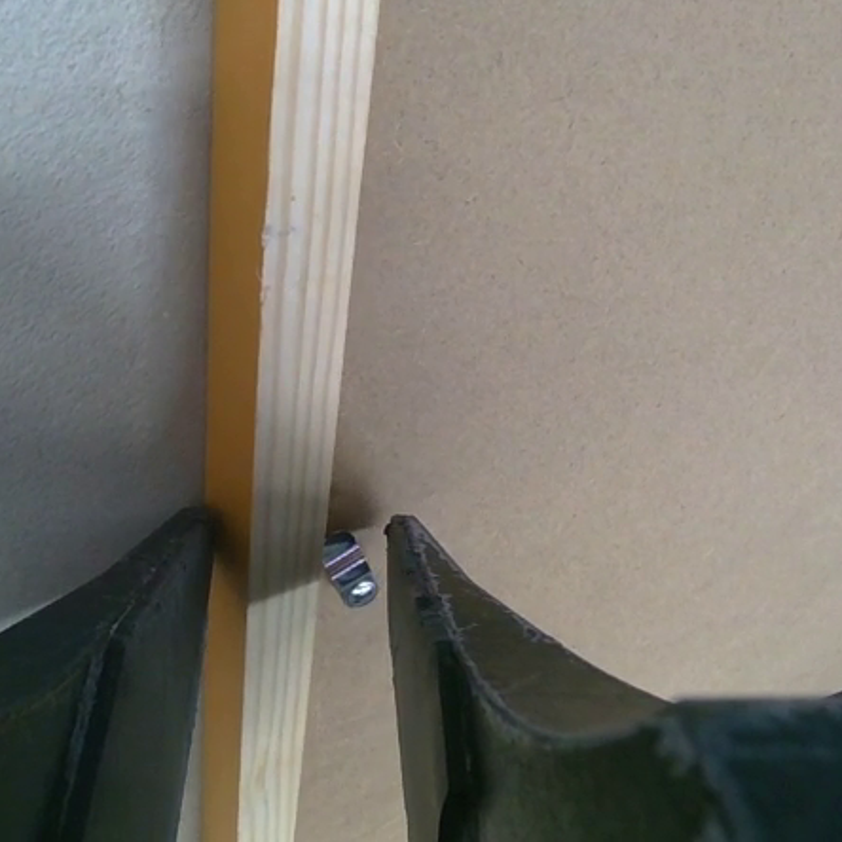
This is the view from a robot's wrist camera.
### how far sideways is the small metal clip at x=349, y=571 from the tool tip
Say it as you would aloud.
One centimetre to the right.

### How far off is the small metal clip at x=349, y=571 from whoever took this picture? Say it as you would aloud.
Fifteen centimetres.

